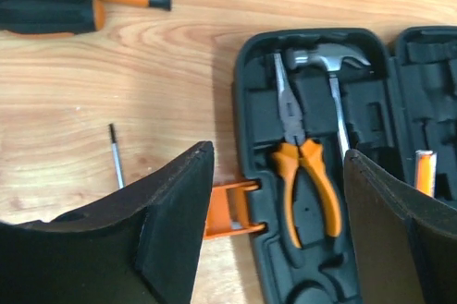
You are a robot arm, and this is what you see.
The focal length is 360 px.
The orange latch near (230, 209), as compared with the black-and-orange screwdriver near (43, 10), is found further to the right in the image.
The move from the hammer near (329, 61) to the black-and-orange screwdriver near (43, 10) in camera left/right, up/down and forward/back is 18.6 centimeters to the left, 2.1 centimeters up and 8.1 centimeters back.
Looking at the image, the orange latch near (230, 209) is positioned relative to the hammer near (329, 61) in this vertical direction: down.
